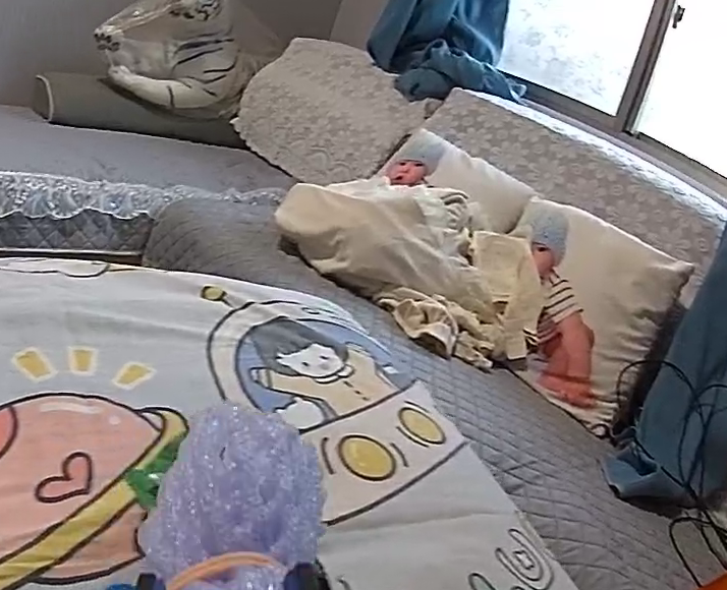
proximity winner the spot at pixel column 160, row 262 vs the spot at pixel column 529, row 395	the spot at pixel column 529, row 395
Euclidean the spot at pixel column 468, row 100–the spot at pixel column 506, row 387	0.96m
range to the spot at pixel column 468, row 100	1.72m
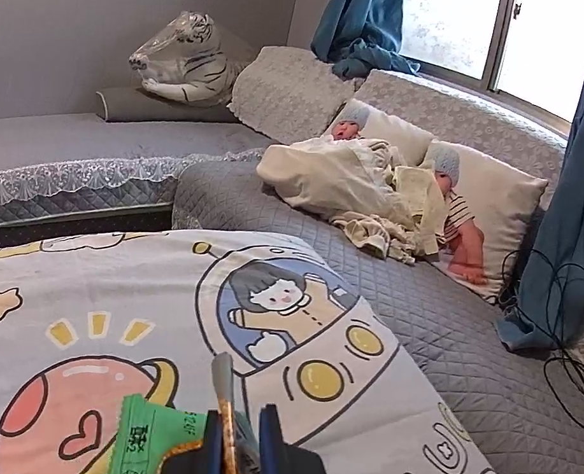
proximity winner the spot at pixel column 495, row 89 vs the spot at pixel column 55, row 157	the spot at pixel column 55, row 157
Euclidean the spot at pixel column 341, row 391–the spot at pixel column 269, row 245	0.26m
range to the spot at pixel column 269, row 245	0.55m
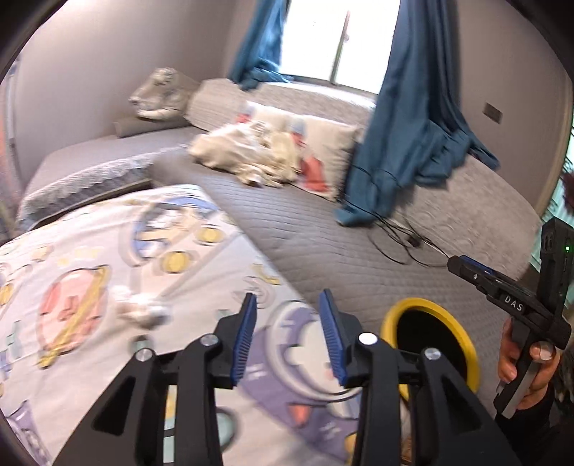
proximity winner the spot at pixel column 202, row 88 vs the spot at pixel column 143, row 180	the spot at pixel column 143, row 180
Euclidean the spot at pixel column 202, row 88–the spot at pixel column 368, row 96	1.52m
range to the spot at pixel column 324, row 172	0.95m
